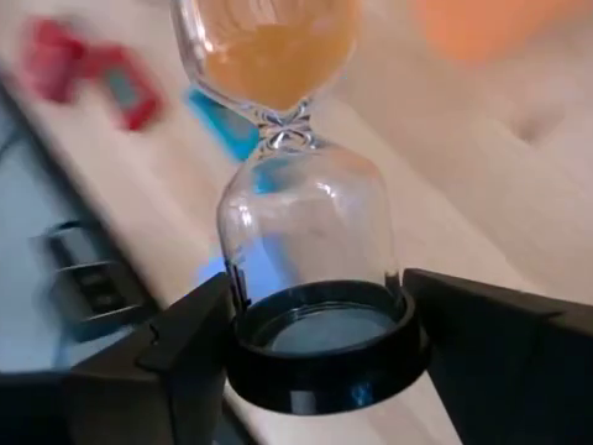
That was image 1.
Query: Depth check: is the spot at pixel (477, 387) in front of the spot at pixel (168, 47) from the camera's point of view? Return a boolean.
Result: true
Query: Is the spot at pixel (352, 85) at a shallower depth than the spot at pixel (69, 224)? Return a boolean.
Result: true
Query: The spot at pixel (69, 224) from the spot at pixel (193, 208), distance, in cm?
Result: about 12.0 cm
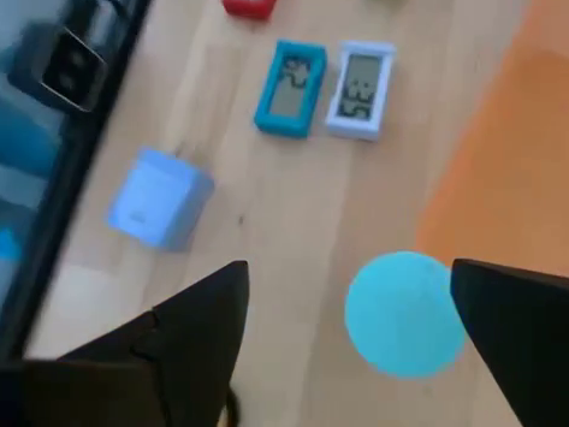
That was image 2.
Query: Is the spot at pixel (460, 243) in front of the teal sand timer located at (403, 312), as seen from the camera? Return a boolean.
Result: false
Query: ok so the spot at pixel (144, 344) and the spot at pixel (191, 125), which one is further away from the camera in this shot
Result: the spot at pixel (191, 125)
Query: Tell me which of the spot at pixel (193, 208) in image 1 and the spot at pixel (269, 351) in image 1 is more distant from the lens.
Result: the spot at pixel (193, 208) in image 1
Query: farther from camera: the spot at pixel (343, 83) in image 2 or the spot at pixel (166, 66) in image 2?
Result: the spot at pixel (166, 66) in image 2
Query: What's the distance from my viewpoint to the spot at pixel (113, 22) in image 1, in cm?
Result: about 31.4 cm
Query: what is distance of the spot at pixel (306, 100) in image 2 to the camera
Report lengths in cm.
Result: about 25.7 cm
